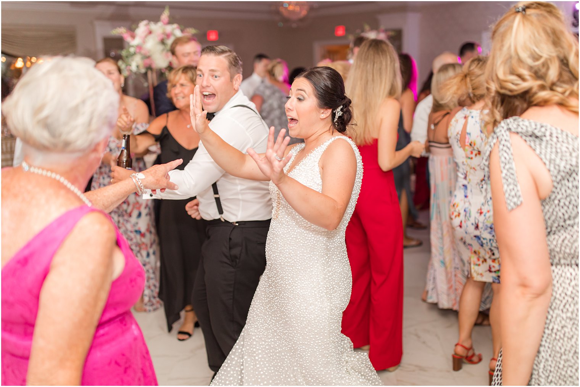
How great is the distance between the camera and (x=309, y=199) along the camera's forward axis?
5.29 ft

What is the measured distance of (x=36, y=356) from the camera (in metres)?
1.00

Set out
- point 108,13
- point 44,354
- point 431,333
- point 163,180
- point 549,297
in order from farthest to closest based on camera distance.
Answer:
1. point 108,13
2. point 431,333
3. point 163,180
4. point 549,297
5. point 44,354

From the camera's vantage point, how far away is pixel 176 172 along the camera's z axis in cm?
212

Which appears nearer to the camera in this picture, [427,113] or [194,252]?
[194,252]

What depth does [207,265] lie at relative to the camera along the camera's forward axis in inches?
94.8

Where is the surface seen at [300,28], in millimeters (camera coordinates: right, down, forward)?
(222, -3493, 10836)

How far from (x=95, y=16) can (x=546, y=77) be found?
8424mm

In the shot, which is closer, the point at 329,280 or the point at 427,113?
the point at 329,280

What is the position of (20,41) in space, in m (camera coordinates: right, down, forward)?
(-4.02, -2.27, 7.64)

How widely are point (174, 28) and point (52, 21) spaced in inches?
191

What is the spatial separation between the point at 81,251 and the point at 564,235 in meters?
1.11

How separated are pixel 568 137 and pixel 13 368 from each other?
4.52 ft

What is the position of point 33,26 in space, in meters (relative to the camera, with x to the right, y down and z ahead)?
(-3.88, -2.52, 7.74)

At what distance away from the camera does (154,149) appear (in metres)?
3.23

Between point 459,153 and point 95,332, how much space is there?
6.99 ft

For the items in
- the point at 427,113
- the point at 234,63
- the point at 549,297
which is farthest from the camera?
the point at 427,113

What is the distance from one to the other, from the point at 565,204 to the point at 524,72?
1.08 feet

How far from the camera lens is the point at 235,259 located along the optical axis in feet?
7.73

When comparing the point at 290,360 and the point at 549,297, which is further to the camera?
the point at 290,360

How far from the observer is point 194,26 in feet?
30.9

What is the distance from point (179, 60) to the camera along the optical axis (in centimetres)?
385

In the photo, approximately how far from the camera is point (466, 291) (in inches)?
110
